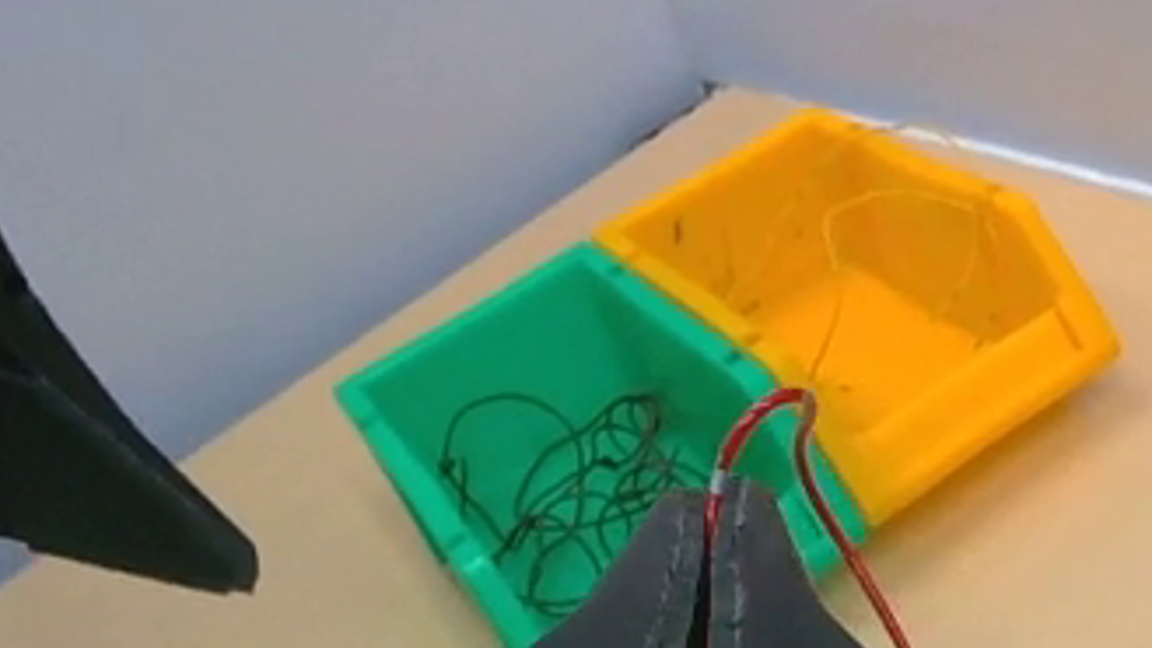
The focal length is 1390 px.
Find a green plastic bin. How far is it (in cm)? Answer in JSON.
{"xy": [576, 394], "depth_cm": 58.4}
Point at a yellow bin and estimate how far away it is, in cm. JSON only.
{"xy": [905, 288], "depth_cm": 60.4}
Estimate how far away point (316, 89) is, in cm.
72.3
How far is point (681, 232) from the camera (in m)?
0.586
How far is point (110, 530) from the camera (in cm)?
31.0
